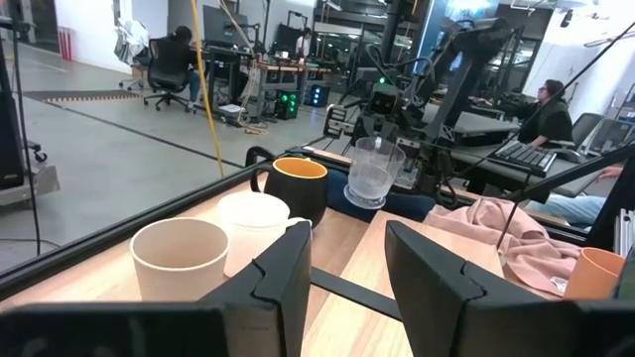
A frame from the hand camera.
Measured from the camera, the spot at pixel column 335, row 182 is sixty-six centimetres away.
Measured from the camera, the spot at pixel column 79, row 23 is five hundred three centimetres away.
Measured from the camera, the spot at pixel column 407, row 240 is nine centimetres away.
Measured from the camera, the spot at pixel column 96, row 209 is two hundred seven centimetres away.
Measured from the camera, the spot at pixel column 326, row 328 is thirty-one centimetres away.
